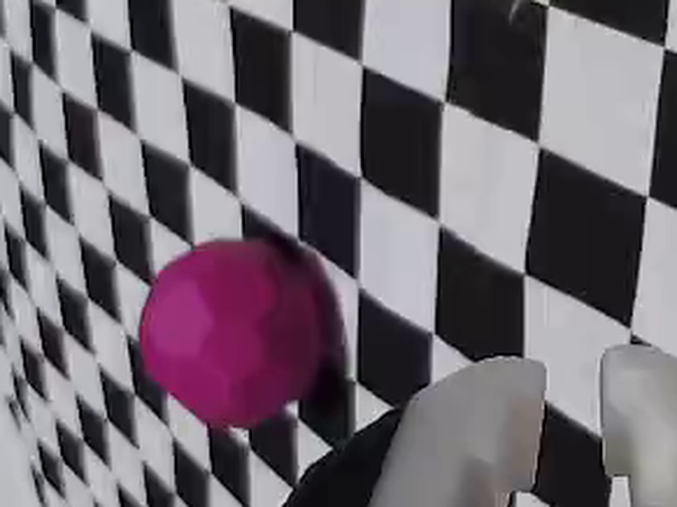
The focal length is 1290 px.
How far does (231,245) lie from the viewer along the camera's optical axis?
0.225 metres

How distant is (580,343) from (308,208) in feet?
0.220

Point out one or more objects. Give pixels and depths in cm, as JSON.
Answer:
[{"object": "ball", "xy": [233, 329], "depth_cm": 21.4}]

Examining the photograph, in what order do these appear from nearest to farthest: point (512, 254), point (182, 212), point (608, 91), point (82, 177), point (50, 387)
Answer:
point (608, 91) → point (512, 254) → point (182, 212) → point (82, 177) → point (50, 387)

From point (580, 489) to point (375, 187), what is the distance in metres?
0.059

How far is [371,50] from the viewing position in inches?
7.86

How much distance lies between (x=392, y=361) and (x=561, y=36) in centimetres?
7.5

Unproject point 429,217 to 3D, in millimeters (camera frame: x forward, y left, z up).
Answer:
(199, -14, 6)

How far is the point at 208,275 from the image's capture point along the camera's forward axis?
8.58 inches

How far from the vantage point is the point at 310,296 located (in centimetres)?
22.5

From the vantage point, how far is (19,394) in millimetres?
419

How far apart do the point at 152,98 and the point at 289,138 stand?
53 millimetres

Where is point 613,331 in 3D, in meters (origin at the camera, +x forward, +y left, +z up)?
(0.172, -0.037, -0.011)

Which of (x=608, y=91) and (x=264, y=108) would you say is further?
(x=264, y=108)

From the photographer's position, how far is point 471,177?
0.617 ft

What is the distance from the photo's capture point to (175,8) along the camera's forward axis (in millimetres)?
247

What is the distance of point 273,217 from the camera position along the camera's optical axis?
0.241 meters

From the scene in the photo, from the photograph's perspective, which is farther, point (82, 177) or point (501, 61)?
point (82, 177)
